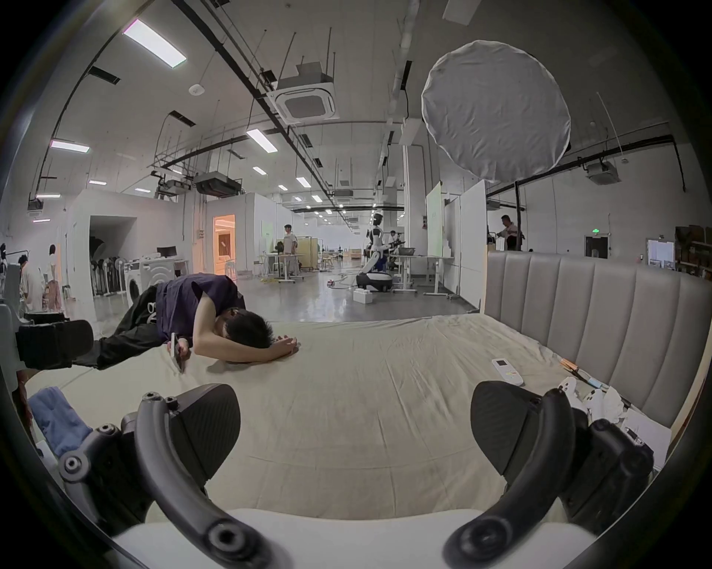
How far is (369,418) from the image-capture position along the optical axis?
397 mm

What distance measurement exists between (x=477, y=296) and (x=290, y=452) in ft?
9.91

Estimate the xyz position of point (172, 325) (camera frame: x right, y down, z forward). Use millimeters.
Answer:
(-777, 172, 661)

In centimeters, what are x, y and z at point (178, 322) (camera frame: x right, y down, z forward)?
(-75.2, 16.1, 67.8)

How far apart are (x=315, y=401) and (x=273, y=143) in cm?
595.3

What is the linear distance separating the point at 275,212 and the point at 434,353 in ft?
22.65

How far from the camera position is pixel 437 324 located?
0.94 meters

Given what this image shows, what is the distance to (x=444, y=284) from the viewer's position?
13.886 ft

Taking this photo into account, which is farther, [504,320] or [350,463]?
[504,320]

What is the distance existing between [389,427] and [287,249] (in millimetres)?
6113

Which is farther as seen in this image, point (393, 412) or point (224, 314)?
point (224, 314)

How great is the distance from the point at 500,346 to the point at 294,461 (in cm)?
74.5

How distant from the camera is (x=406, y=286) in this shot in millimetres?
4321

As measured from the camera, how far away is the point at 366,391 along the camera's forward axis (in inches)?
19.45

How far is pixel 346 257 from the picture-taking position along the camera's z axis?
6.37 metres

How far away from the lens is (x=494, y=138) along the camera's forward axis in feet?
2.58

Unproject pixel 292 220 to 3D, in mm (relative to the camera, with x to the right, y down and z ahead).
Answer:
(-2036, -2071, 6375)

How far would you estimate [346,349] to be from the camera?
28.55 inches

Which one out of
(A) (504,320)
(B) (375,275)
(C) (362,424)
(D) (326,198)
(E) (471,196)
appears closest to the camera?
(C) (362,424)

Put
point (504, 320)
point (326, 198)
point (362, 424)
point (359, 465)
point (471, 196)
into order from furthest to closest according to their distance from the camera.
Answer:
point (326, 198) > point (471, 196) > point (504, 320) > point (362, 424) > point (359, 465)

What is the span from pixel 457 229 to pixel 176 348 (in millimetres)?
3896

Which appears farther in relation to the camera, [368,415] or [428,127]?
[428,127]

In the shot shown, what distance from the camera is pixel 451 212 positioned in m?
3.62
